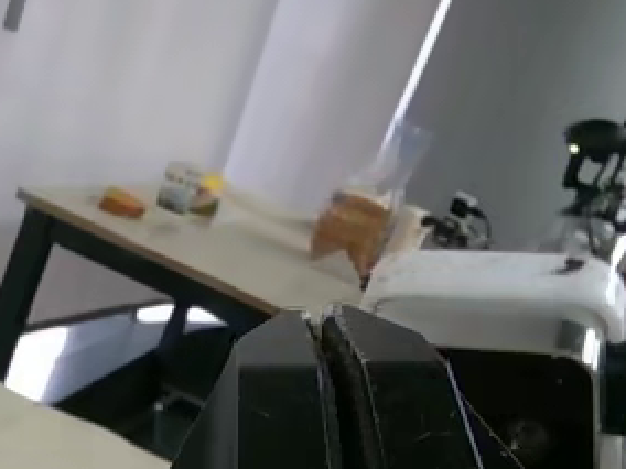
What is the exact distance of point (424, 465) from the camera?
0.065 m

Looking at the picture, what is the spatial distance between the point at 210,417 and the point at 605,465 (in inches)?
3.86

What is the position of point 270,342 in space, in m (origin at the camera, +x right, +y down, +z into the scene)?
(-0.004, 0.010, 0.080)

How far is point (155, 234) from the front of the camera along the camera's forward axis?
4.609ft

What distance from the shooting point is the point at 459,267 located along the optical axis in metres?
0.158

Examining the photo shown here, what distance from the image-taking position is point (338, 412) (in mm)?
73

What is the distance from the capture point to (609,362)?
145 millimetres

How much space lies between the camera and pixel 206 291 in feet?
4.244

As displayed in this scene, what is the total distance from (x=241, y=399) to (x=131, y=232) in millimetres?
1316

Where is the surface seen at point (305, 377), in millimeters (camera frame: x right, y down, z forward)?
(-1, 12, 74)

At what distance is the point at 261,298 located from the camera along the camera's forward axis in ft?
4.239

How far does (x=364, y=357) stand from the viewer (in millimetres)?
76

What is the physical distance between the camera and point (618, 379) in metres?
0.144

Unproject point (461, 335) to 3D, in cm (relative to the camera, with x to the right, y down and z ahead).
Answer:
(2.5, 1.7, 14.9)
